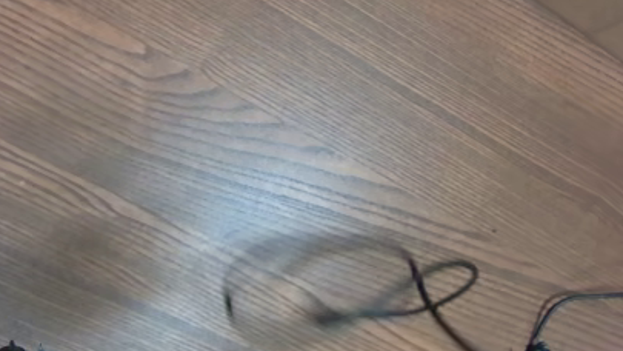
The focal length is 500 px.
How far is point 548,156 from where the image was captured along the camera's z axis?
0.545 meters

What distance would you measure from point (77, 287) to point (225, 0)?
0.272 m

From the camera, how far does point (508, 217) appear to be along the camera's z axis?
0.523 metres

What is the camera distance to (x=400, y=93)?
49.2 cm

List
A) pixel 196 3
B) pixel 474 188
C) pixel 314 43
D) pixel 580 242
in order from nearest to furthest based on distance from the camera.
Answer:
pixel 196 3
pixel 314 43
pixel 474 188
pixel 580 242

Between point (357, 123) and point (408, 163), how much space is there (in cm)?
6.4

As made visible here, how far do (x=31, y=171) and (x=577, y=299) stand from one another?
0.548 meters

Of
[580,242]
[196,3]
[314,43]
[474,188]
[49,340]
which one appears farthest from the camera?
[580,242]

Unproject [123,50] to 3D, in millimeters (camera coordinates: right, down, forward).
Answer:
(-156, -104, 409)

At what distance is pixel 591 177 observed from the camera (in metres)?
0.562

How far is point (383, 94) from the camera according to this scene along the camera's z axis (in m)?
0.486

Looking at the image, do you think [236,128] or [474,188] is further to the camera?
[474,188]

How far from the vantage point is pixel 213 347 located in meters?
0.415

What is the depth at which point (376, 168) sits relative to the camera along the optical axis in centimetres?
47.7

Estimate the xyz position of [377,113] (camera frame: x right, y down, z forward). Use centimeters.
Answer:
(6.2, -5.9, 48.3)

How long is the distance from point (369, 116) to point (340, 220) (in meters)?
0.103

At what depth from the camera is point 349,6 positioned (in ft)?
1.580

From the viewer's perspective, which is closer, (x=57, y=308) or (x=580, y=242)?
(x=57, y=308)

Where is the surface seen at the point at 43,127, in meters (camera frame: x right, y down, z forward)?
(-0.212, -0.038, 0.384)

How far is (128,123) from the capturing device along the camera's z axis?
406 millimetres

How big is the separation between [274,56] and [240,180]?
117mm

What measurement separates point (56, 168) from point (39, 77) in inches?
2.88

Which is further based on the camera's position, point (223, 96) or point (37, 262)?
point (223, 96)
